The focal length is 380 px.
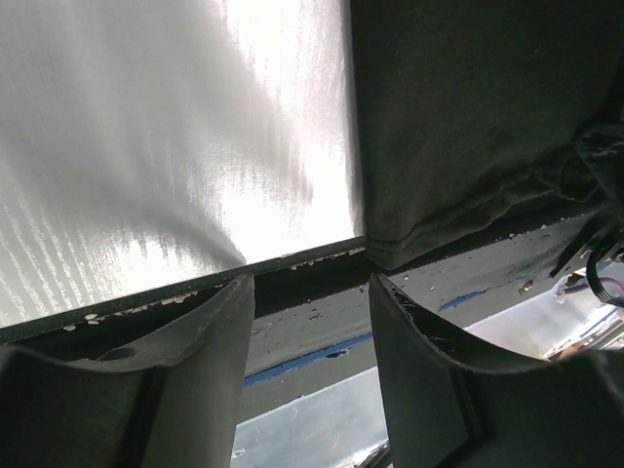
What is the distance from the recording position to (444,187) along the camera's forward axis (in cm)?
15.4

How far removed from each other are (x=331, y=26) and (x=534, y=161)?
0.12 metres

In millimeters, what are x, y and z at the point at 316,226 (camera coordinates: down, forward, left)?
(-4, 150, 0)

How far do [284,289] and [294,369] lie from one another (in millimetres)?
74

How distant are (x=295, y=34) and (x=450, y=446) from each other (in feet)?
0.31

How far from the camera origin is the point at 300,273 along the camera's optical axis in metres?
0.19

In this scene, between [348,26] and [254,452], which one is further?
[254,452]

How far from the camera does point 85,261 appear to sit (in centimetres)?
11.2

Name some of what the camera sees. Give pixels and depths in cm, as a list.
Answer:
- black hem (398, 251): 15.6 cm

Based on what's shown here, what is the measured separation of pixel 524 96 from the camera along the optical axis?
0.14 meters

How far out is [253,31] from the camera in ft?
0.29

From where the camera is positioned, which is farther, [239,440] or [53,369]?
[239,440]

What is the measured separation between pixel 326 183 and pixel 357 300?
3.64 inches

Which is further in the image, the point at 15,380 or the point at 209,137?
the point at 209,137

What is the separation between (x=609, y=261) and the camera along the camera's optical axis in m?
0.36

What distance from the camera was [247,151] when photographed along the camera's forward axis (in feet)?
0.36

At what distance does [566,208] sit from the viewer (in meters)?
0.27

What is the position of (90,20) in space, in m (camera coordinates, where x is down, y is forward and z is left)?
(-0.042, 0.073, 0.044)
